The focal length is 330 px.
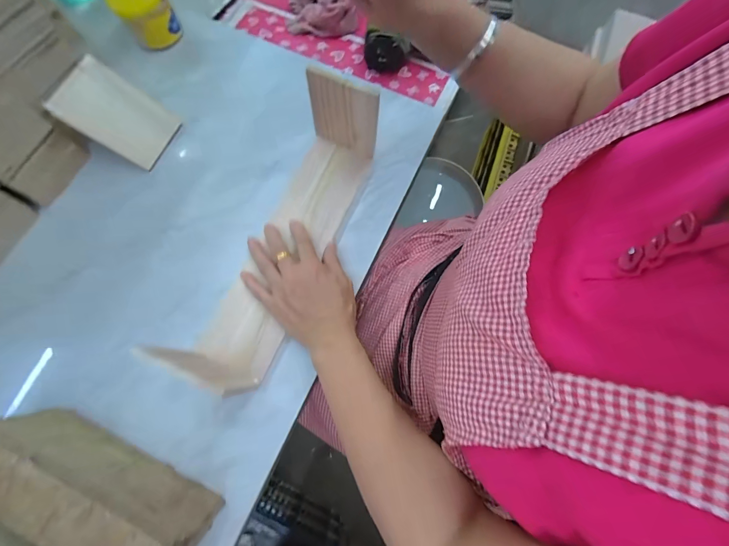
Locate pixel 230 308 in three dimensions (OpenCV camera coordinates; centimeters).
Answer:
(-16.4, 4.3, 40.5)

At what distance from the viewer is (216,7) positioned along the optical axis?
1.939 feet

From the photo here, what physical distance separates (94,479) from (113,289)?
219mm

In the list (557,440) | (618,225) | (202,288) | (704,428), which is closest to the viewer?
(704,428)

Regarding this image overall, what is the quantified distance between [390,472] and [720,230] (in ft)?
0.82

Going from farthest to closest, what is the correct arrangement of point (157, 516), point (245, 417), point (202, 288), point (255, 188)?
1. point (255, 188)
2. point (202, 288)
3. point (245, 417)
4. point (157, 516)

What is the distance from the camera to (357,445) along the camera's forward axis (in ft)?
0.93

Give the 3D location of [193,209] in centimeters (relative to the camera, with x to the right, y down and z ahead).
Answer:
(-22.6, -8.3, 43.9)

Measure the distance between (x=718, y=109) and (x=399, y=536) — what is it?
30.6cm

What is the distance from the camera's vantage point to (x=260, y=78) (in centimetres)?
49.5

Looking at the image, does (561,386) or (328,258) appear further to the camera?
(328,258)

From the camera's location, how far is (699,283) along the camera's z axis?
124mm

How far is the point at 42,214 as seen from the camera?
434 millimetres

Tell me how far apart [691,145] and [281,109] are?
0.47 meters

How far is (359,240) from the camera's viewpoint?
43.9 cm

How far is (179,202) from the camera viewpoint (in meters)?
0.44

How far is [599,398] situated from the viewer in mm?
136

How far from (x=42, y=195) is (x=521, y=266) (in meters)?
0.56

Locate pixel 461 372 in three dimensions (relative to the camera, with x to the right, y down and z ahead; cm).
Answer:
(6.0, 6.2, 20.6)

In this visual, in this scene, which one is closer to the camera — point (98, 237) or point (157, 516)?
point (157, 516)

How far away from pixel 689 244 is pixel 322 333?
290 millimetres

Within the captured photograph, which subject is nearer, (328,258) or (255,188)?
(328,258)

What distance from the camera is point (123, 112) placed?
0.44 m
